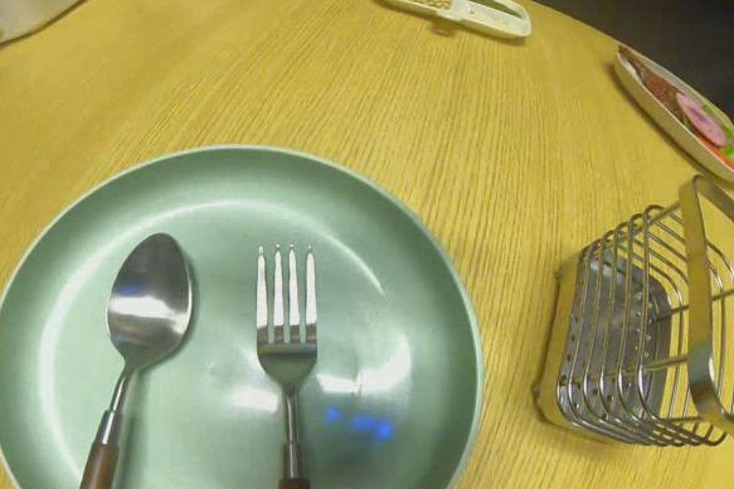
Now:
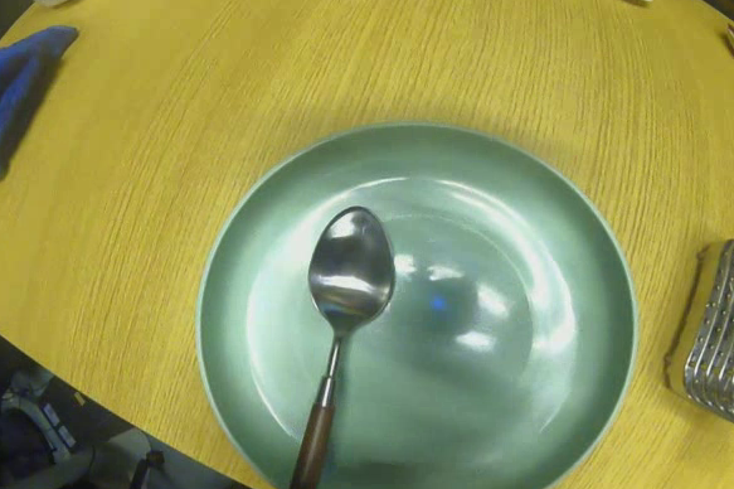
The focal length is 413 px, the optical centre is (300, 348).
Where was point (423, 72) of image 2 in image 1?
[261, 115]
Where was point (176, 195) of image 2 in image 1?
[10, 232]
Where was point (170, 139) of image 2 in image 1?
[20, 179]
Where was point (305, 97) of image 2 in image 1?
[144, 140]
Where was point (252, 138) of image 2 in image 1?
[88, 177]
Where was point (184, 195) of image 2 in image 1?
[16, 232]
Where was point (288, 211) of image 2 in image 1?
[98, 239]
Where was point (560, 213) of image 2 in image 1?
[384, 229]
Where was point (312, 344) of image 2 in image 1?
[108, 383]
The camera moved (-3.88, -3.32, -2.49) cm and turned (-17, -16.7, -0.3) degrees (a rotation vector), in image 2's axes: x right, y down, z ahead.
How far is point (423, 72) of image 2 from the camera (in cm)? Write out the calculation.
In image 1: (261, 115)
Lens distortion: too large to triangulate
Depth ≈ 17.6 cm
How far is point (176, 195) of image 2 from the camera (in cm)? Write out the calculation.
In image 1: (10, 232)
Lens distortion: too large to triangulate
Depth ≈ 22.7 cm
